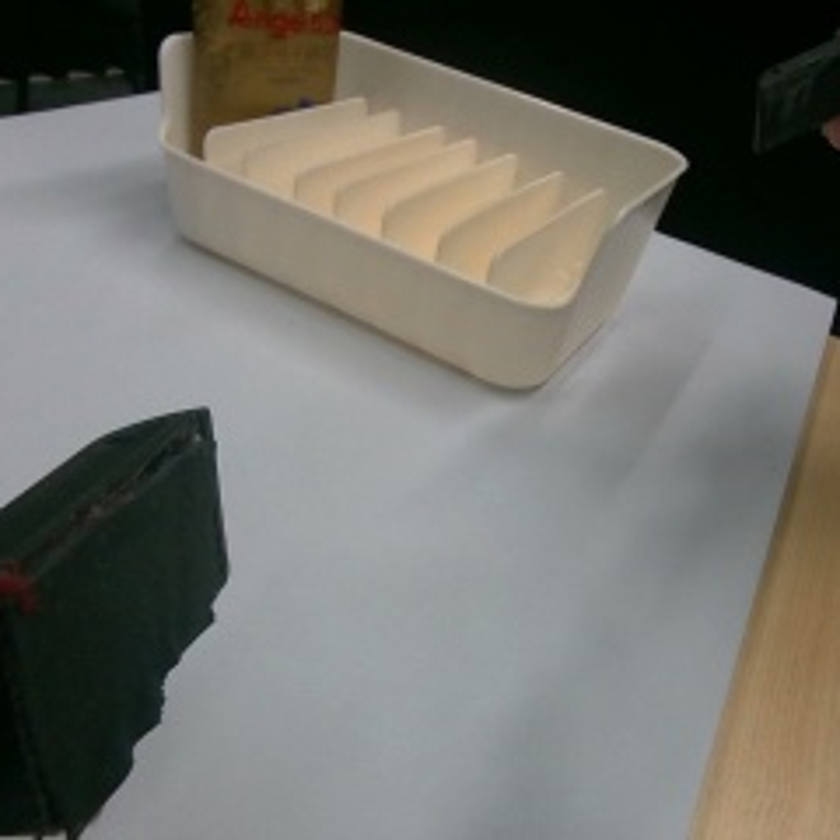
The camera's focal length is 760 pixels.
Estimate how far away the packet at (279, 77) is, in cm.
40.2
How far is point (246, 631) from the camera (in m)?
0.22
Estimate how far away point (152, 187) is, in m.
0.43
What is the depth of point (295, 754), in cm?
19.1
